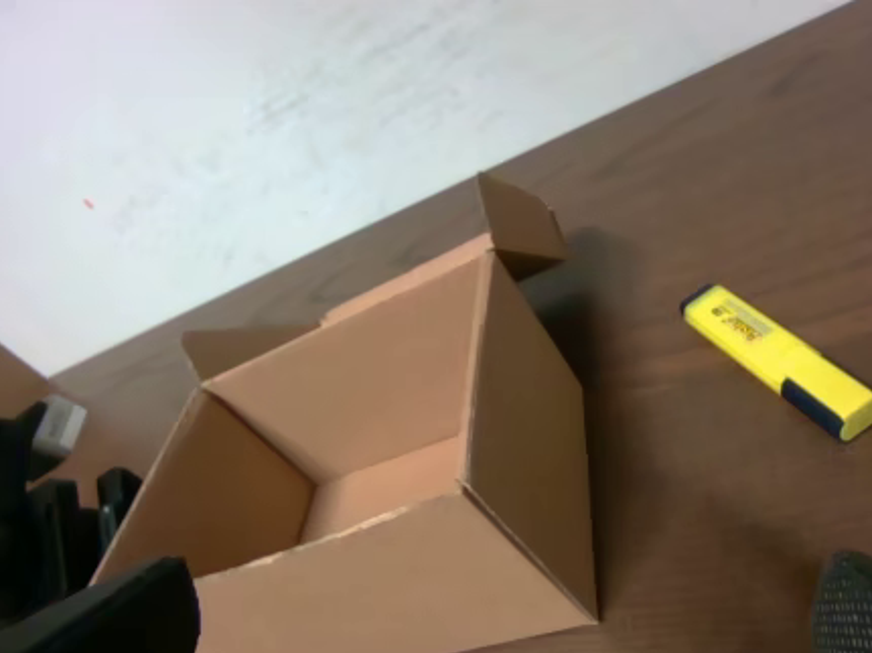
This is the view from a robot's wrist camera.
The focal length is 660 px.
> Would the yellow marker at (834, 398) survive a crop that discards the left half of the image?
yes
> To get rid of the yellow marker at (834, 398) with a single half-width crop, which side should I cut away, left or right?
right
